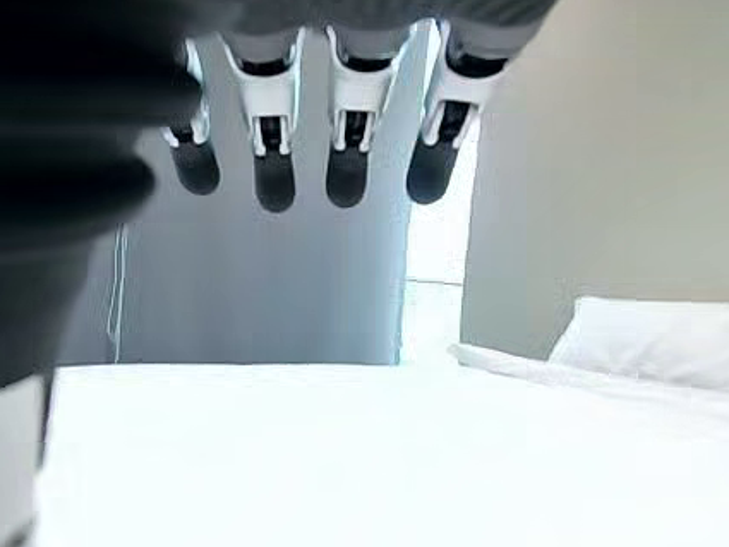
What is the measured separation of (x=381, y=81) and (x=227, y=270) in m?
1.380

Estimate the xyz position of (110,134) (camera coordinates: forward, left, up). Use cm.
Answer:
(5.8, 2.9, 1.6)

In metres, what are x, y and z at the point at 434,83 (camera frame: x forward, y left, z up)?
(0.146, -0.018, 0.050)

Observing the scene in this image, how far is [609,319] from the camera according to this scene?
1.164m

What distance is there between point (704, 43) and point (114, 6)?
129.5 cm

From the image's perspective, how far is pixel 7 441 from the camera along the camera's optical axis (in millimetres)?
69

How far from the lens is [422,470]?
48.7 centimetres

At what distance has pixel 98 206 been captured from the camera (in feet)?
0.198

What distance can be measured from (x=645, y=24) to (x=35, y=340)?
1.360m

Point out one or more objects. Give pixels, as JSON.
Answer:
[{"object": "pillow", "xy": [685, 336]}]

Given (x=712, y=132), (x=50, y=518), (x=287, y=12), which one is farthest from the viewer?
(x=712, y=132)

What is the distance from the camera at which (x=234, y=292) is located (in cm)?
148.4

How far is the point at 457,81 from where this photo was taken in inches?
5.44

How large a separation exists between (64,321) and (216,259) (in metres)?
1.435

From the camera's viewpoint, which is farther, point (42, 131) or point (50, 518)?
point (50, 518)

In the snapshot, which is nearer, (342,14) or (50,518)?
(342,14)

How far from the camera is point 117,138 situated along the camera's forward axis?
0.195 ft

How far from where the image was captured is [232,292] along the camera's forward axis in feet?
4.862
